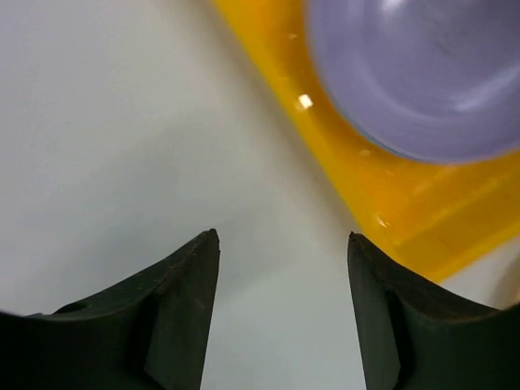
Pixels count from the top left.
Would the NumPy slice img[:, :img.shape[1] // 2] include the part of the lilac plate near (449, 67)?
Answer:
no
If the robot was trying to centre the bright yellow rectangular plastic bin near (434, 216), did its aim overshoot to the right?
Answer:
no
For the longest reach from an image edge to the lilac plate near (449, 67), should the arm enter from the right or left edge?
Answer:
left
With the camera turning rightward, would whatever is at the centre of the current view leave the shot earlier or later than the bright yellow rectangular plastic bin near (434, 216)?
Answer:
earlier
